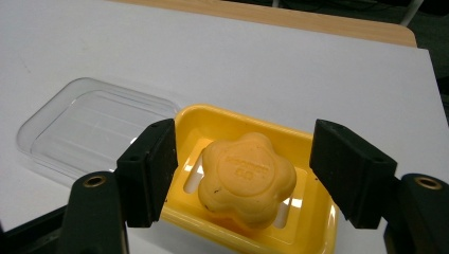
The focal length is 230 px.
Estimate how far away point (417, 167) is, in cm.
19.1
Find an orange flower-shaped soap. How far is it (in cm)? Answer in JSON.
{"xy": [247, 177], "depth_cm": 14.1}
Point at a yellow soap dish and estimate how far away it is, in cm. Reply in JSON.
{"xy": [318, 227], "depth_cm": 14.1}
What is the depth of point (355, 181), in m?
0.07
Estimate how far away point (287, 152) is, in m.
0.18
